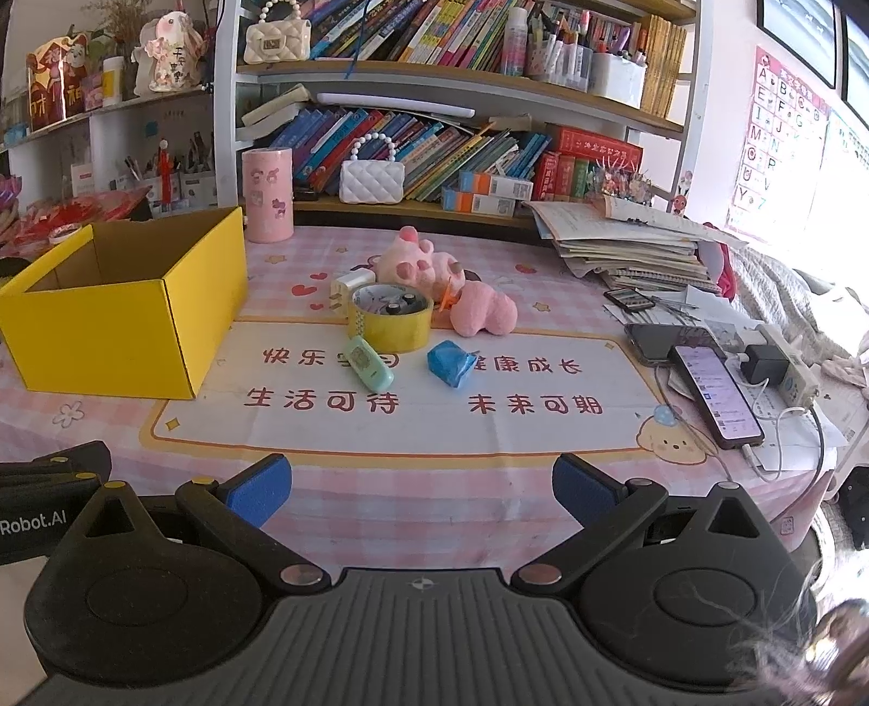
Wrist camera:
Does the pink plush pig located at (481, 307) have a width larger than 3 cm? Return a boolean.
true
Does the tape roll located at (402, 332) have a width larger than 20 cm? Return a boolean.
false
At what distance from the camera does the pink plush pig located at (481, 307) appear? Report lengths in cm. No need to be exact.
About 44 cm.
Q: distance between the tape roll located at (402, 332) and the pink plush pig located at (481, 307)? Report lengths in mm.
~97 mm
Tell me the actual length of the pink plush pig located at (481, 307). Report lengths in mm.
About 76 mm.
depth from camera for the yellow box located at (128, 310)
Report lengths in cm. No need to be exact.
That's 27 cm.
